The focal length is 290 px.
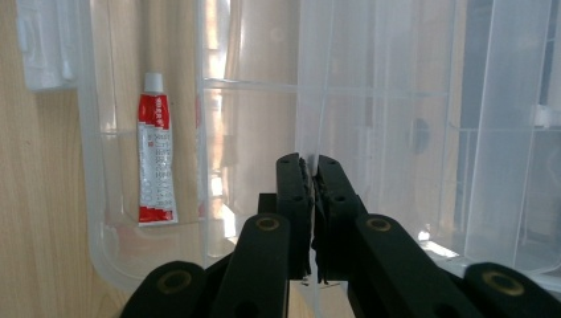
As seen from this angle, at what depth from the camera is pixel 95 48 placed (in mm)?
234

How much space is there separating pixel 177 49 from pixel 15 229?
19.8 cm

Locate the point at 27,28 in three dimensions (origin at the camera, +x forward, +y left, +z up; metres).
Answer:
(0.176, 0.155, 0.080)

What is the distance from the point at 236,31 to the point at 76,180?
0.626 ft

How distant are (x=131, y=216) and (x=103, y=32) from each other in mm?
159

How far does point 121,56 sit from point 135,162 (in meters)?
0.091

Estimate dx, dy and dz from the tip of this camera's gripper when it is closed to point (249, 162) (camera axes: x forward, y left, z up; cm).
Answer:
(16.8, 3.9, 0.3)

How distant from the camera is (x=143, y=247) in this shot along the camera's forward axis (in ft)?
0.877

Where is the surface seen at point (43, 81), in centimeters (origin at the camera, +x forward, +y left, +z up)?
(17.6, 14.6, 4.8)

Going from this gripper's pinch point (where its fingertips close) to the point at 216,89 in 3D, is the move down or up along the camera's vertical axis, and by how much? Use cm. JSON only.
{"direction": "up", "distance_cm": 7.1}

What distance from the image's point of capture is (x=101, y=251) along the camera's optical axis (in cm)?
25.4

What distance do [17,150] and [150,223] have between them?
115 mm

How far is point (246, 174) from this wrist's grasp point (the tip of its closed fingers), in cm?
17.4

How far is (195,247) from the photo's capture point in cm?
28.5

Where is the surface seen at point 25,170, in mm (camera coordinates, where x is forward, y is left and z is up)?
(226, 201, -9)

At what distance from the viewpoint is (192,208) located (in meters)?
0.281

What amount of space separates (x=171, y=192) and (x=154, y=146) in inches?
1.78

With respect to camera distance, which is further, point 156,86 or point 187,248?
point 187,248

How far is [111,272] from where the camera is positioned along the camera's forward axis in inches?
10.18

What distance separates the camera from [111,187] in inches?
9.91

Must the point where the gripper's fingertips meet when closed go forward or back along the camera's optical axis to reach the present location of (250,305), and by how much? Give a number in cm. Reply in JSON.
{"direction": "back", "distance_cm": 6.3}

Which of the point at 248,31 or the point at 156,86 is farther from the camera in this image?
the point at 248,31

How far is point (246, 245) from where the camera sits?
6.3 cm

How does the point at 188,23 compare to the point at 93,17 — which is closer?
the point at 93,17

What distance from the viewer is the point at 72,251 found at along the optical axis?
0.801ft
